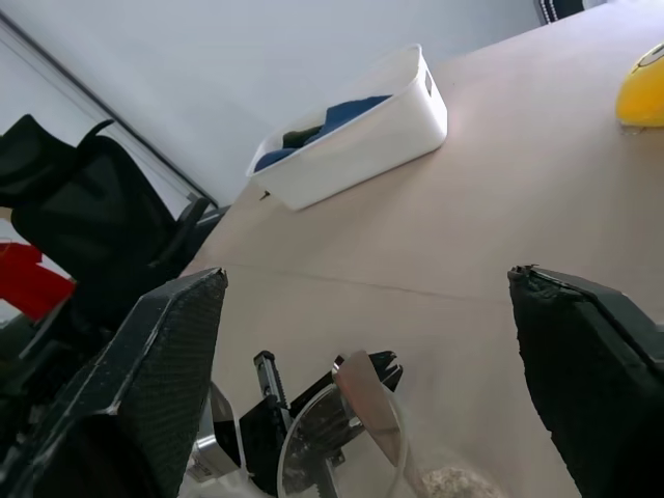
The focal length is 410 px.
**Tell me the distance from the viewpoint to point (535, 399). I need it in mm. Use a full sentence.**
The range from the camera to point (535, 399) is 87mm.

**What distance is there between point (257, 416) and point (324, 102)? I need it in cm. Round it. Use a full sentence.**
The direct distance between point (257, 416) and point (324, 102) works out to 46cm.

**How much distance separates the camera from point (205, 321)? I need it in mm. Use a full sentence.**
The z-distance from the camera to point (205, 321) is 85mm.

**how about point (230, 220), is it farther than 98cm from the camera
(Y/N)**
N

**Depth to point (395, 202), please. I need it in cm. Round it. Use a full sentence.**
The camera is separated from point (395, 202) by 45cm.

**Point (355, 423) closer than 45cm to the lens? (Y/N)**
Y

